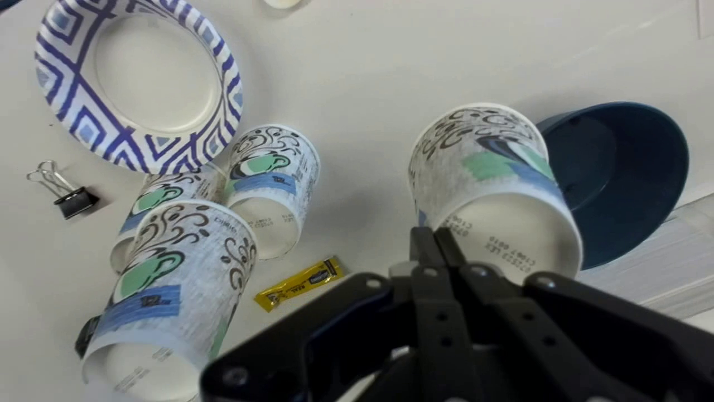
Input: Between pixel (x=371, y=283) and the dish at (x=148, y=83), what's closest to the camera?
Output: pixel (x=371, y=283)
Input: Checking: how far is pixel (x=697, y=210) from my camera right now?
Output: about 45.9 cm
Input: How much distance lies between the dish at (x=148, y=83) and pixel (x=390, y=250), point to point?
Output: about 29.4 cm
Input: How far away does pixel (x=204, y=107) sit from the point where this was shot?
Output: about 36.6 cm
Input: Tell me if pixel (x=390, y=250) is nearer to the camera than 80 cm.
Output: yes
